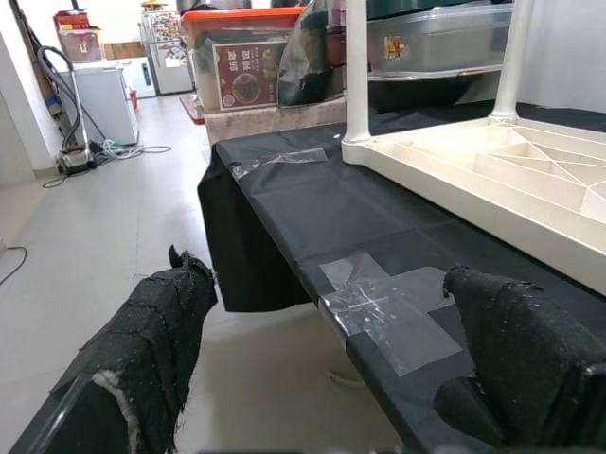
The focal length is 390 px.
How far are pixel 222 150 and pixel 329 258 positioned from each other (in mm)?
521

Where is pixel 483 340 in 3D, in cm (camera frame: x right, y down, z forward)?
(4.1, 2.6, 8.8)

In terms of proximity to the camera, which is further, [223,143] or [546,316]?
[223,143]

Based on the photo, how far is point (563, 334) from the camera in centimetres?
6.7

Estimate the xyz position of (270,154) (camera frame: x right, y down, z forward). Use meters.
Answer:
(-0.073, -0.145, 0.777)

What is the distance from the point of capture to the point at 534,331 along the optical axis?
7.2cm

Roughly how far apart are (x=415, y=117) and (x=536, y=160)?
0.443 meters

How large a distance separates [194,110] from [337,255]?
1.102 m

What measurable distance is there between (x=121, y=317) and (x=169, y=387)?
0.017 metres

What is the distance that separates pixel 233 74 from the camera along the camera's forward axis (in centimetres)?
121.0

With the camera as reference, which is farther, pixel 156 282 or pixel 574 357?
pixel 156 282

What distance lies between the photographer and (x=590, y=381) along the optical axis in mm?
63

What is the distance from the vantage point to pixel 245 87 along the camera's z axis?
123.8cm

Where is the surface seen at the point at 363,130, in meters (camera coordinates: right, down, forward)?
(0.100, -0.170, 0.686)

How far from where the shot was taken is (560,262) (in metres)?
0.361

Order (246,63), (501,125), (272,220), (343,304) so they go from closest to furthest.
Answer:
(343,304) < (272,220) < (501,125) < (246,63)

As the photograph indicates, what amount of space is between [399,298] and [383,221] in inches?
6.07

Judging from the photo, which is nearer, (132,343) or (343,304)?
(132,343)

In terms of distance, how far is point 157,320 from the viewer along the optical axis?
0.074 metres

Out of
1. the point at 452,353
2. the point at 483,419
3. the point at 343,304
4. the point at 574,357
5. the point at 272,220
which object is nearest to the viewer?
the point at 574,357

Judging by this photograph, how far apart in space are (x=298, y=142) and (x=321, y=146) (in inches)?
2.47

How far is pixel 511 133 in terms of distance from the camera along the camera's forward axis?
0.700 meters

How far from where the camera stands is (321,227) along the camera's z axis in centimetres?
48.4
